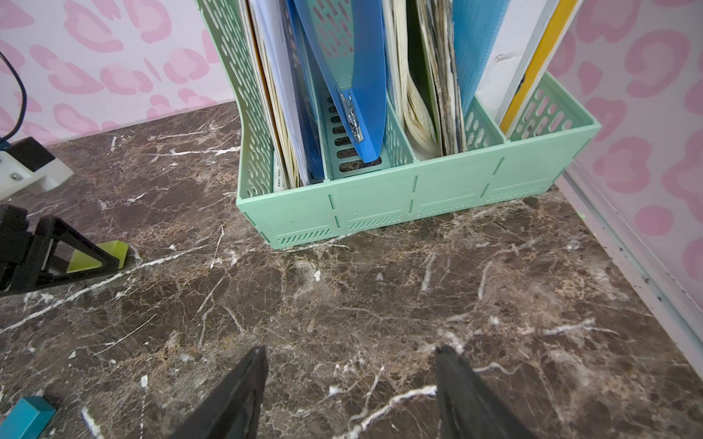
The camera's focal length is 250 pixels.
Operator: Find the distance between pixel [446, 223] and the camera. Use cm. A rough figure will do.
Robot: Around 28 cm.
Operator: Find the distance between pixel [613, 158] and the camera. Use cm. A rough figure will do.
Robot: Around 31 cm.
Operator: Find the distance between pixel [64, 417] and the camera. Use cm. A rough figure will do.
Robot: Around 23 cm.
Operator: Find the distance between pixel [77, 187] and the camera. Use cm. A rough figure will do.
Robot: Around 38 cm.
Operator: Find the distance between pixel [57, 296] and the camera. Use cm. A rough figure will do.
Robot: Around 29 cm.
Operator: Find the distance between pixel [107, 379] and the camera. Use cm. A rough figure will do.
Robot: Around 24 cm.
